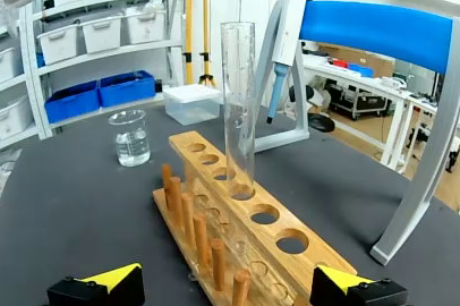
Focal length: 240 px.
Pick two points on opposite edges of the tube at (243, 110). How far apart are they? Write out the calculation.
Physical size ≈ 2.1 cm
Edge pixels: (225, 111), (258, 110)
Size in the image = √((258 − 225)² + (111 − 110)²) = 33 px
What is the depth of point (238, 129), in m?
0.152
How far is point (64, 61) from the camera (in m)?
1.171
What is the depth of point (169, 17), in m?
1.674
